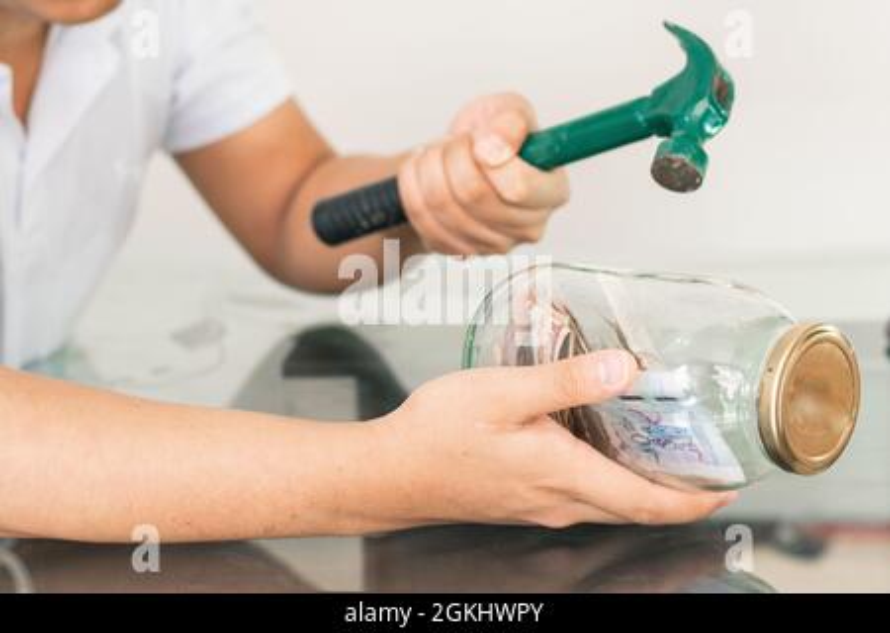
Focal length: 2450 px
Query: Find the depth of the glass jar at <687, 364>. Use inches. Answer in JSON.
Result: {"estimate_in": 50.8}
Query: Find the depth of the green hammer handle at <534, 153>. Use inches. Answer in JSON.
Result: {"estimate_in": 63.6}
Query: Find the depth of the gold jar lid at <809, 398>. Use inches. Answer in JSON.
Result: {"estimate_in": 50.0}
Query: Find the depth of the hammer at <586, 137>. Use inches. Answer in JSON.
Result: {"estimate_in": 60.0}
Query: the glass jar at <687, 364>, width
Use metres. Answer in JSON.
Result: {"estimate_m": 0.108}
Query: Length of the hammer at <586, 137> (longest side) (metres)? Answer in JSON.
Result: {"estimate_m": 0.257}
